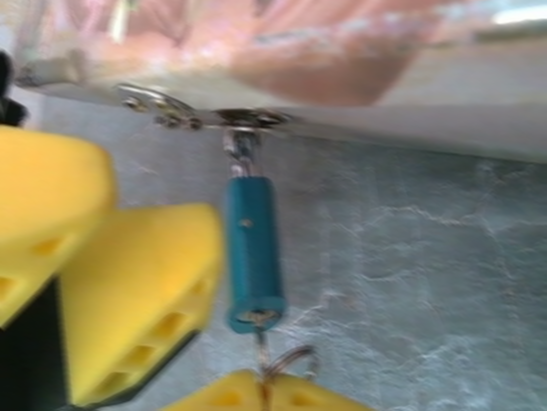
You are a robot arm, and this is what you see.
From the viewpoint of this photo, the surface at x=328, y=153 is 16.6 centimeters away.
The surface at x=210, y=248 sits 12.1 centimeters from the camera.
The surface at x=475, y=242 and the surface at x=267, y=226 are 5.8 centimeters apart.
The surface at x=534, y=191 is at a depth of 11.0 centimeters.
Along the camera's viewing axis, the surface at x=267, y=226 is 9.1 centimeters out.
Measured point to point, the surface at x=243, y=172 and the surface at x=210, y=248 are 3.2 centimeters apart.
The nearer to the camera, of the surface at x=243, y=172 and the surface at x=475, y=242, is the surface at x=243, y=172.
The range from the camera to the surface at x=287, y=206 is 18.0 centimeters.
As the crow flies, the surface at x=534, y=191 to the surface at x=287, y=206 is 8.8 centimeters.
